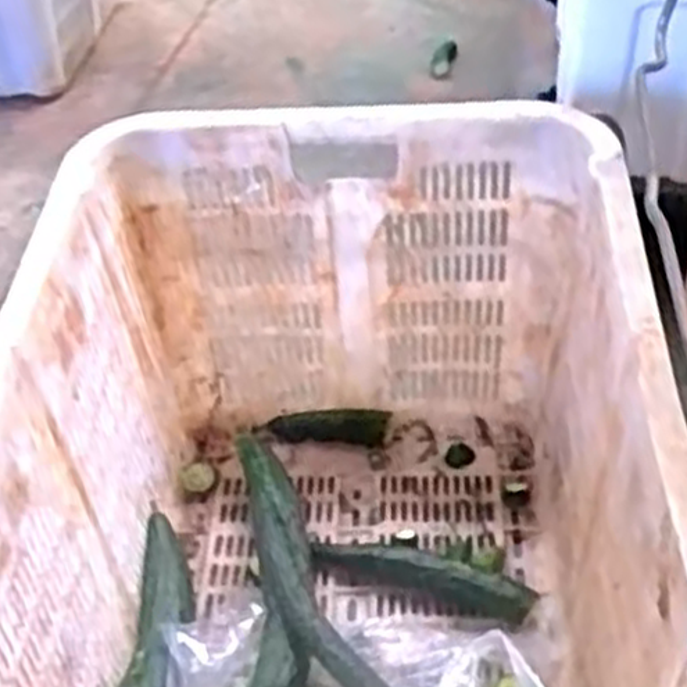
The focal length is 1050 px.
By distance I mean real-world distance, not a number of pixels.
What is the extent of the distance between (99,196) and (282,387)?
1.024 ft

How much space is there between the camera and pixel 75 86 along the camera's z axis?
1.640 m

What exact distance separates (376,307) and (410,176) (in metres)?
0.151

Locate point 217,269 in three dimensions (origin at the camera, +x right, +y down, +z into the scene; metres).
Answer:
(-0.126, -0.071, 1.065)

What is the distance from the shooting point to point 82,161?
0.903 m

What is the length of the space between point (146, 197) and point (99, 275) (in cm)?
11.3

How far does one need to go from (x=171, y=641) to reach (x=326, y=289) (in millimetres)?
385

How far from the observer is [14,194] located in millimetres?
1471

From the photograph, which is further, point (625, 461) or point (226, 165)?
point (226, 165)

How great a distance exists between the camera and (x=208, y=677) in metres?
0.883

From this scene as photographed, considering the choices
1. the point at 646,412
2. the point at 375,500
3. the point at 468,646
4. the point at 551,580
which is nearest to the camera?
the point at 646,412

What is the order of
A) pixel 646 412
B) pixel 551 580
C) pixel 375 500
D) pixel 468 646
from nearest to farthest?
pixel 646 412
pixel 468 646
pixel 551 580
pixel 375 500

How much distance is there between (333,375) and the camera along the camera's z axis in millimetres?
1137

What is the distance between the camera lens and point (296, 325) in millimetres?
1110

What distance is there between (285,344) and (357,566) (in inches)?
10.42

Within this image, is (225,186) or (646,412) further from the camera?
(225,186)

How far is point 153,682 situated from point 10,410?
29.0cm

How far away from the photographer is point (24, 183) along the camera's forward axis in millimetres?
1503

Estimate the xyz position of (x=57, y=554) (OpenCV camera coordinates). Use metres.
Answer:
(-0.216, 0.160, 0.782)

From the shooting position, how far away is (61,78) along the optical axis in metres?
1.619

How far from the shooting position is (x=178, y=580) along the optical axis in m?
0.956

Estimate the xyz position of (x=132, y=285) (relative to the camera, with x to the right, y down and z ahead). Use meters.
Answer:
(-0.197, -0.052, 0.996)
